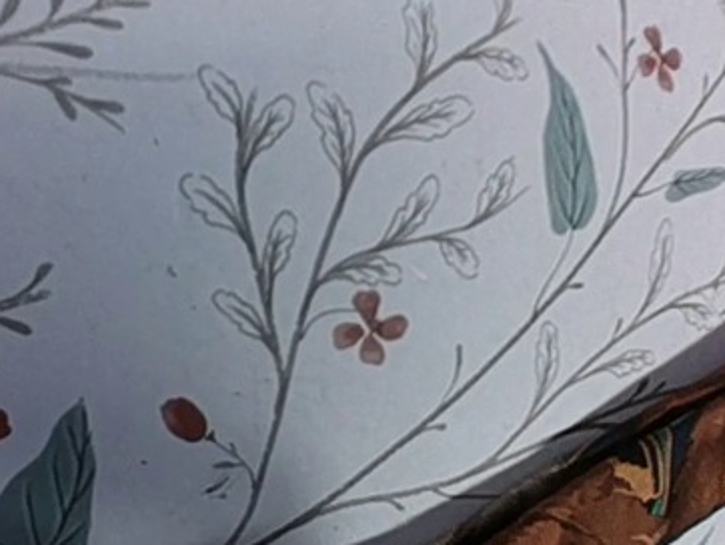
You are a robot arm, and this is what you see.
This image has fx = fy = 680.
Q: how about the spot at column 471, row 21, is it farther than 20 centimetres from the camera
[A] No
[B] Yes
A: A
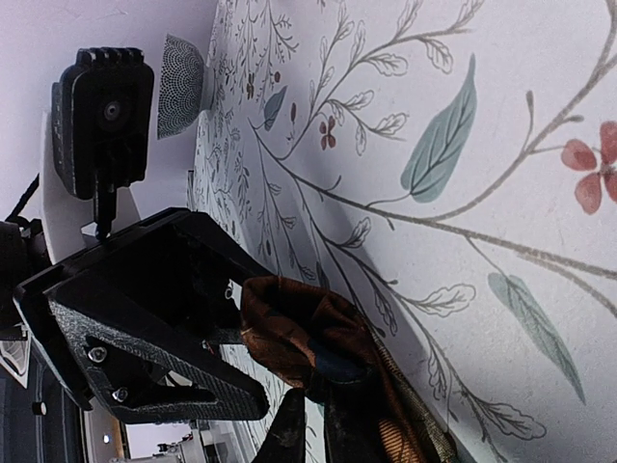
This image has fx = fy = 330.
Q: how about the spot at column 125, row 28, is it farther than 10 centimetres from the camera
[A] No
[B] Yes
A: B
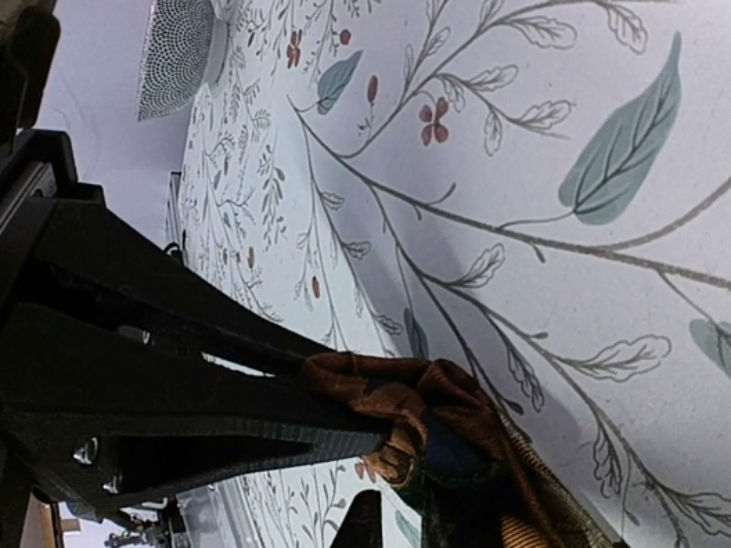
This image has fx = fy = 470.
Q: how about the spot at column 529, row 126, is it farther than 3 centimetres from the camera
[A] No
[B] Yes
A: B
